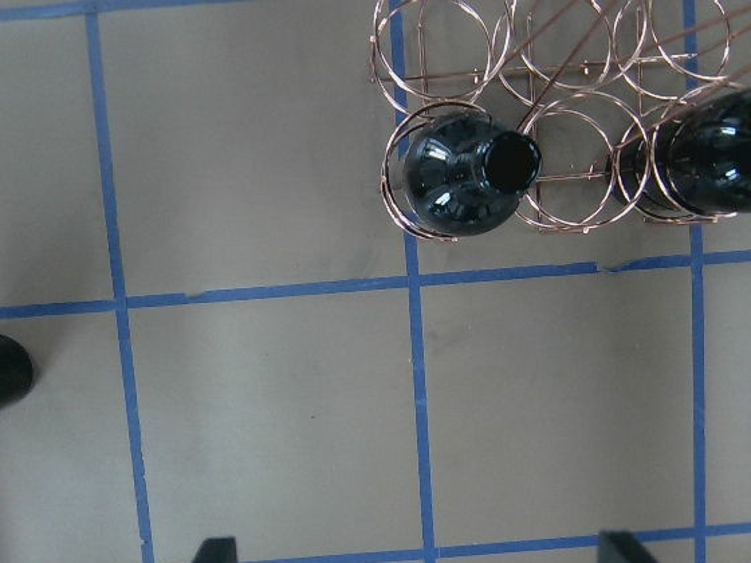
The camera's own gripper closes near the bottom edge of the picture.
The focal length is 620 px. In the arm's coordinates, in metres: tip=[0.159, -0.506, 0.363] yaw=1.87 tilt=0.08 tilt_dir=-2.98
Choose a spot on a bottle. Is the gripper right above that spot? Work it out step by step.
Bottle: at (491, 170)
Spot straight below the gripper: (379, 376)
Gap right in the picture: about 0.044 m
Gap up in the picture: about 0.116 m
Picture right, in the arm's axes = (cos(yaw), sin(yaw)) = (cos(1.87), sin(1.87)) = (-0.295, 0.956)
Picture up, in the arm's axes = (-sin(yaw), cos(yaw)) = (-0.956, -0.295)
Move = gap right * picture right + gap up * picture up = 0.044 * (-0.295, 0.956) + 0.116 * (-0.956, -0.295) = (-0.124, 0.008) m
Goal = tip + move = (0.159, -0.506) + (-0.124, 0.008) = (0.035, -0.498) m
Distance to move = sqrt((-0.124)^2 + 0.008^2) = 0.124 m
Lined up (within 0.02 m)? 0.124 >= 0.02, so no
